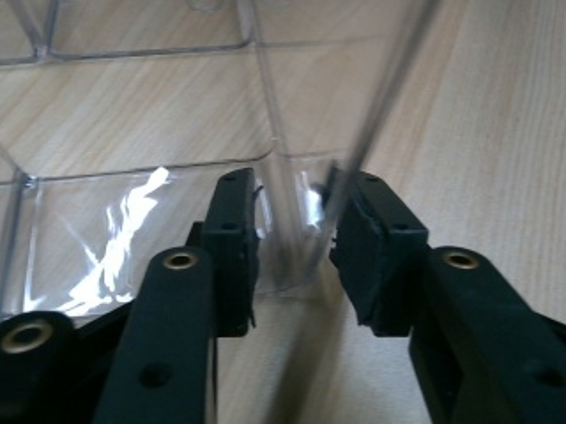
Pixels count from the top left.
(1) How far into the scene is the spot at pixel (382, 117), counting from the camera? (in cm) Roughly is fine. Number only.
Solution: 14
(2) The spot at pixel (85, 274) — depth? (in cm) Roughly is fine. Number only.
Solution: 11
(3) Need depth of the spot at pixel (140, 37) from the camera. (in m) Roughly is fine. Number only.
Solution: 0.16
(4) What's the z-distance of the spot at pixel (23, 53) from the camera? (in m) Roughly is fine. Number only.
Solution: 0.15
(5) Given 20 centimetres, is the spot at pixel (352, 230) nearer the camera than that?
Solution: Yes.
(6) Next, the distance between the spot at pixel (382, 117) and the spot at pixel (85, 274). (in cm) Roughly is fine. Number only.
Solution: 11
